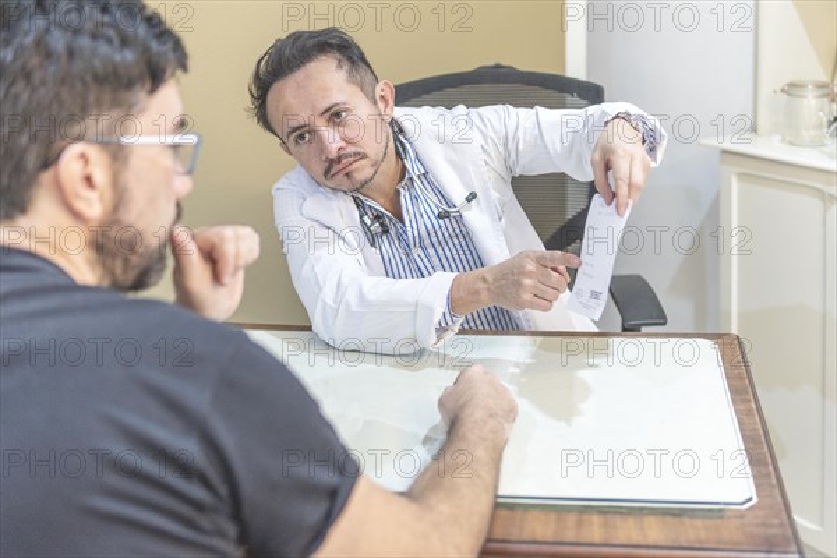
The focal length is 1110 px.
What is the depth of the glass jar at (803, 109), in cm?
260.0
